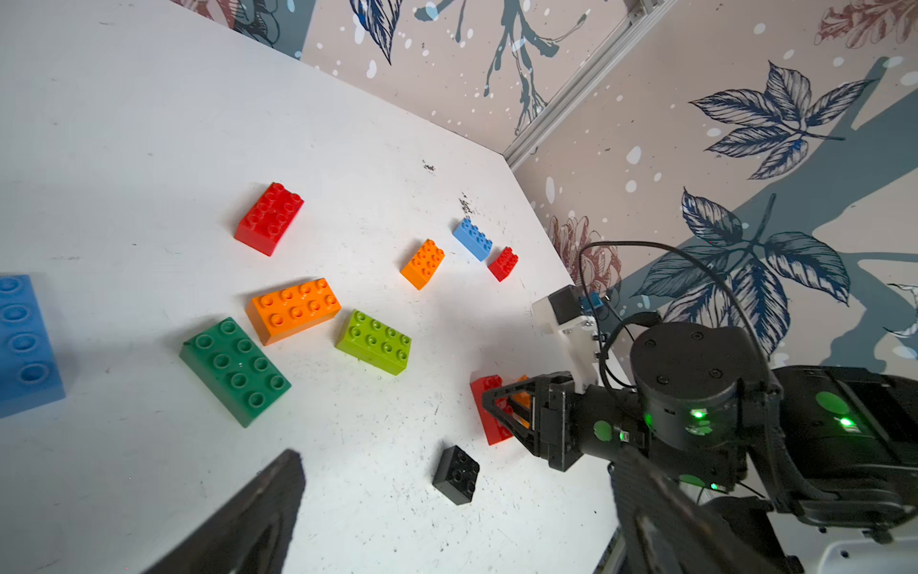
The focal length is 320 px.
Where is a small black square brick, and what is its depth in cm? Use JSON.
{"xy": [457, 471], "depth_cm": 27.9}
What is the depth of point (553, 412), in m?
0.274
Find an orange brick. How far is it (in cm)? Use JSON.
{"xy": [291, 309], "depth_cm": 25.5}
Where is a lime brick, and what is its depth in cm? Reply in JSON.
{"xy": [371, 341], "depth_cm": 29.0}
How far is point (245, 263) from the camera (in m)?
0.272
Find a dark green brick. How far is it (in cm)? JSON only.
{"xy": [221, 353], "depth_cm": 20.9}
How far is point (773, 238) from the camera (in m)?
0.542
